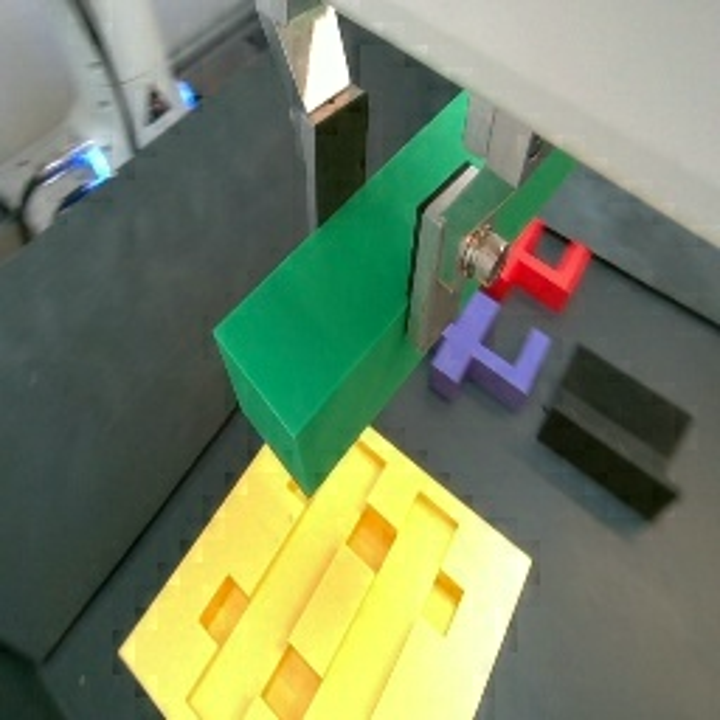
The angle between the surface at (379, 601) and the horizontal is 3 deg.
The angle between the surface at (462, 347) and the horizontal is 1 deg.
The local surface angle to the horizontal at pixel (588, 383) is 51 deg.
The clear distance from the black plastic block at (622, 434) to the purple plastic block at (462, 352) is 25 mm.
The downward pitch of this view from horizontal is 54 deg.
